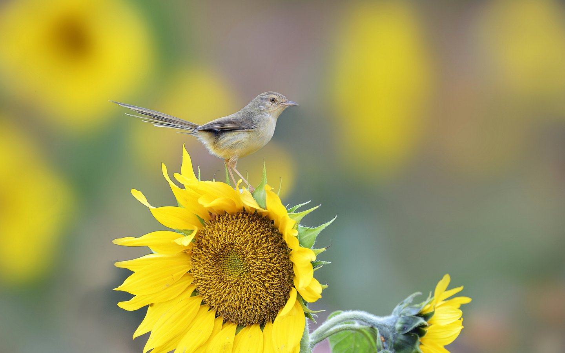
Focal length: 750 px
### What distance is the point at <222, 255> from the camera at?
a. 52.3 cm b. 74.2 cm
a

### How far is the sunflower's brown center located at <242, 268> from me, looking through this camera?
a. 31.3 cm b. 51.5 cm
b

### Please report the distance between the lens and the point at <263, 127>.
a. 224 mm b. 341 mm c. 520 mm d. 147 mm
c

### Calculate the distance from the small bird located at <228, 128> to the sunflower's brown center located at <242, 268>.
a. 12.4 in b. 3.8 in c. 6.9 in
b

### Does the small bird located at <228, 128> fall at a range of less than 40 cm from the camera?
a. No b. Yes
a

